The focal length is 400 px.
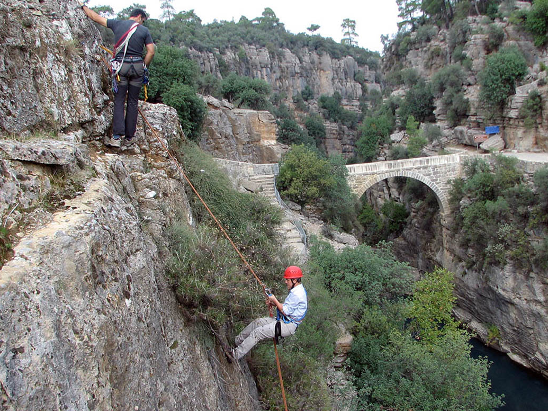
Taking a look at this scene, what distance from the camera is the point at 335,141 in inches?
1826

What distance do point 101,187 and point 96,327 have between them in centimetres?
146

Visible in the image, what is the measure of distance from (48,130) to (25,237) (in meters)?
1.95

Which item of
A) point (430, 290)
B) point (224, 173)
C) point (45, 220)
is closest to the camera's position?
point (45, 220)

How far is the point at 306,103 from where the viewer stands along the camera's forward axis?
5373cm

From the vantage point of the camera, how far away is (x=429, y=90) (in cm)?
2891

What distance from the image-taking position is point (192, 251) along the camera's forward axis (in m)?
4.51

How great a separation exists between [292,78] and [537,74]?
36.6m

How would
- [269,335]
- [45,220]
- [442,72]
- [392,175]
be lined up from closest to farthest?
[45,220] < [269,335] < [392,175] < [442,72]

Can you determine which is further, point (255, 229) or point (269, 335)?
point (255, 229)

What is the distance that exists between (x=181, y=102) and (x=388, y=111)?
2010cm

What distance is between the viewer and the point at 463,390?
10.1 metres

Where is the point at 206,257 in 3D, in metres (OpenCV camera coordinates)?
(-0.78, 0.60, 4.55)

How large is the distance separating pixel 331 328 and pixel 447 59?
2779cm

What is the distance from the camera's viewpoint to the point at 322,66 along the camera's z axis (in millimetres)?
58919

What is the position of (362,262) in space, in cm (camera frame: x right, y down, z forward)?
(282, 183, 1262)

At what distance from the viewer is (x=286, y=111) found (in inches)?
1683

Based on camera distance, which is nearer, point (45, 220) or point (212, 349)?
point (45, 220)

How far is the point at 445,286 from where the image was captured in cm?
1483

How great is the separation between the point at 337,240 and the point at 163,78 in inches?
494

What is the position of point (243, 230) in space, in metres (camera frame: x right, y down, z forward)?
(-0.55, 0.45, 7.24)

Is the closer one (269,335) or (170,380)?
(170,380)

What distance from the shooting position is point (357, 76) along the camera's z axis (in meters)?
61.1
